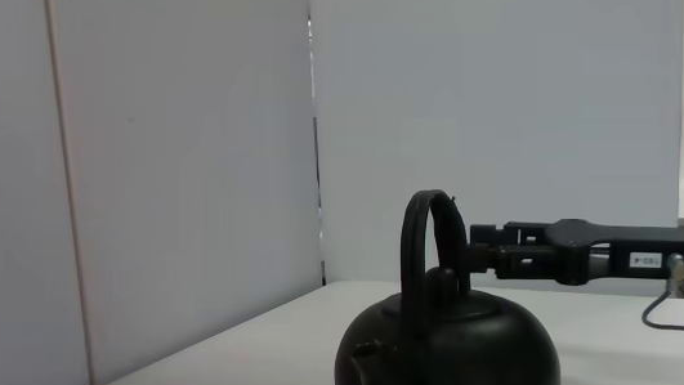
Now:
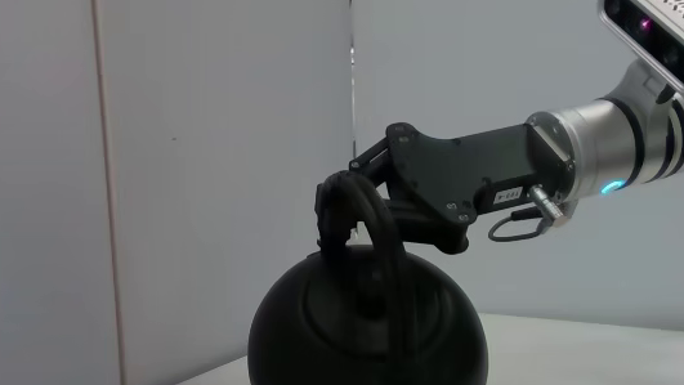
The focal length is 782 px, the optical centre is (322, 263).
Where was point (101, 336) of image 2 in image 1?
[66, 322]
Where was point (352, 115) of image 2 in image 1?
[311, 91]
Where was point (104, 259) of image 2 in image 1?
[66, 245]
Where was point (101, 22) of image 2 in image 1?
[51, 4]
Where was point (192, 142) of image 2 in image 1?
[150, 123]
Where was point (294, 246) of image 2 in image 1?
[257, 225]
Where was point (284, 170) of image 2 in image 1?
[244, 149]
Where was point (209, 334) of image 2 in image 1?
[175, 315]
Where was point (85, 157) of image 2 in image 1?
[42, 143]
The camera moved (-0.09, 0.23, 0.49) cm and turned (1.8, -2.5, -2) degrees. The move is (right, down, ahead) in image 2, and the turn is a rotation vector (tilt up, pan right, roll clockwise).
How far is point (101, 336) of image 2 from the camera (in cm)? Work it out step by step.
Match in image 1: (66, 322)
Lens distortion: small
Corrected for the turn = (66, 322) rotated by (-1.8, 2.5, 2) degrees = (100, 338)
Disparity in y = 338 - 336 = 2 px, too small to triangulate
Depth ≈ 60.5 cm
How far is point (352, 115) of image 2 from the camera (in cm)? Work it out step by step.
Match in image 1: (311, 91)
Lens distortion: small
Corrected for the turn = (311, 91) rotated by (-1.8, 2.5, 2) degrees = (351, 117)
Disparity in y = 117 - 115 = 2 px, too small to triangulate
Depth ≈ 93.5 cm
